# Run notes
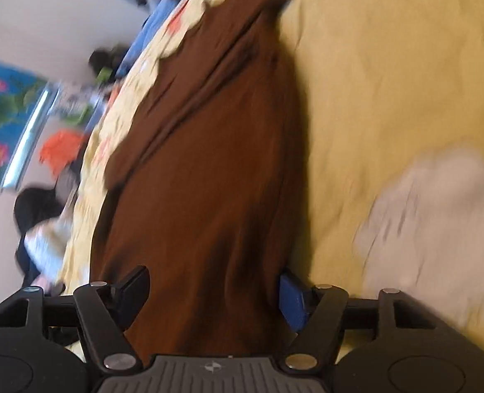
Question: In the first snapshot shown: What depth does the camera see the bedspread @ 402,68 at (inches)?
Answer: 4.9

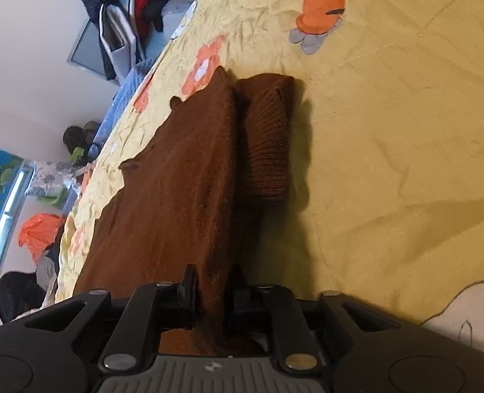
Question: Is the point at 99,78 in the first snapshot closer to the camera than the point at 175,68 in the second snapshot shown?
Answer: No

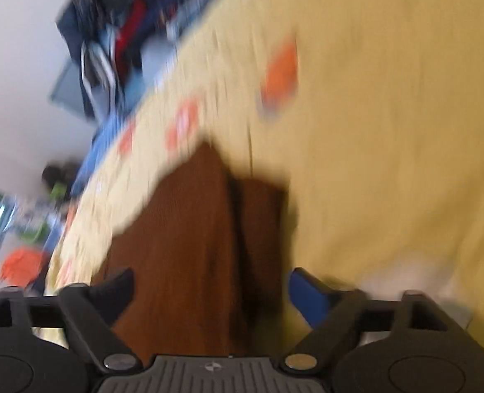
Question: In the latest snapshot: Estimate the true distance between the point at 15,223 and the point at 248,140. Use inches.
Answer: 109.9

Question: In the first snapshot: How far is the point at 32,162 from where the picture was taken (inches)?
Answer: 84.5

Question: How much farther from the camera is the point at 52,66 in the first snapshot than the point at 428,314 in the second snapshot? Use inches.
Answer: 94.9

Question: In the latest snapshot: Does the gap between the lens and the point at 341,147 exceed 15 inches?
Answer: No

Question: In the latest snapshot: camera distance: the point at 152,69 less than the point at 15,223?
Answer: Yes

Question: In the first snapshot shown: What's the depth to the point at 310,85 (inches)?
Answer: 7.0

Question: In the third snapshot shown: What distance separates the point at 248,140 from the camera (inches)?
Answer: 11.0

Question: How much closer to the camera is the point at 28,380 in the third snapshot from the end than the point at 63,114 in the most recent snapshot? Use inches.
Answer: 97.1

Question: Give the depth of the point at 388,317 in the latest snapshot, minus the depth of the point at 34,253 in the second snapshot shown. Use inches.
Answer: -53.6

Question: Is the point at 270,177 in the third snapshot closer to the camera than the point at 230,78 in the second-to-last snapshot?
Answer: Yes

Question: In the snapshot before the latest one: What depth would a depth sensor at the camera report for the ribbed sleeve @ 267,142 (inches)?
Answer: 6.0

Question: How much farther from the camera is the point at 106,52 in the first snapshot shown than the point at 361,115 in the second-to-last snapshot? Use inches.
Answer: 101.5

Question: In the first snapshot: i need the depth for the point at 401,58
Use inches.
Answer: 5.0

